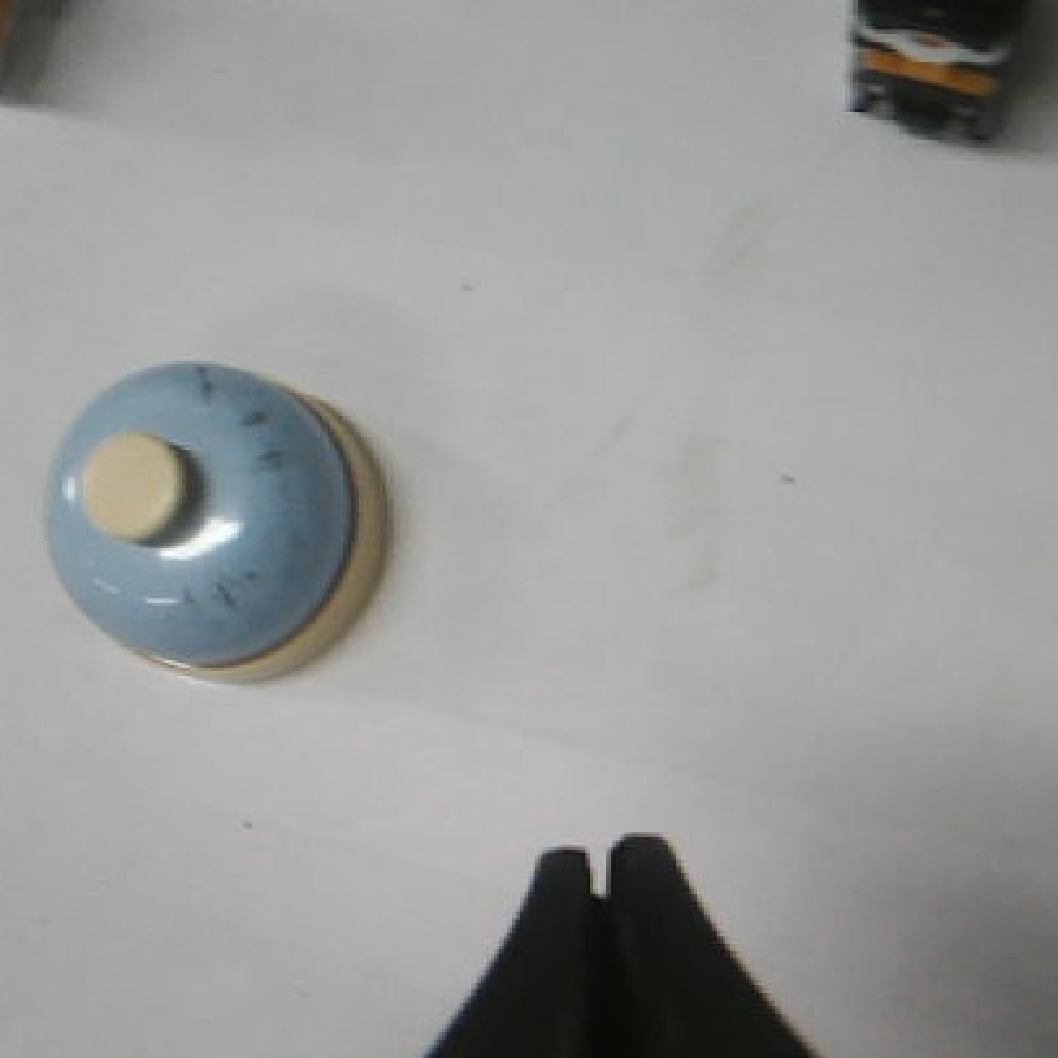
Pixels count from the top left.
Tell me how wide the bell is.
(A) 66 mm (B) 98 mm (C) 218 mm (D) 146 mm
A
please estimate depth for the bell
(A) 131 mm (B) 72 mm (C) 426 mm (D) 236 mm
D
